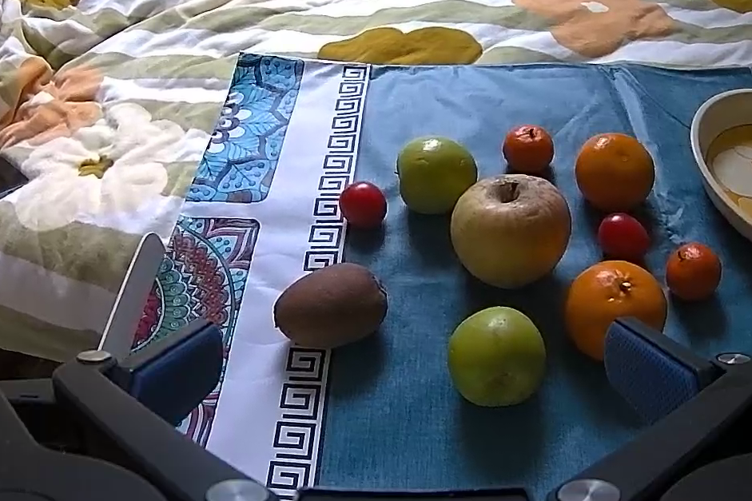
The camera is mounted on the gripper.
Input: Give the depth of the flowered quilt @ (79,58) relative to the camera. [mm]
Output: Depth: 980 millimetres.
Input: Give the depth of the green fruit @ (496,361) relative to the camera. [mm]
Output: Depth: 292 millimetres.
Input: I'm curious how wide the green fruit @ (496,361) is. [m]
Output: Something like 0.051 metres.
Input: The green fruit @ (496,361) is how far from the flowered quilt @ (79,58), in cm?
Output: My estimate is 101.7 centimetres.
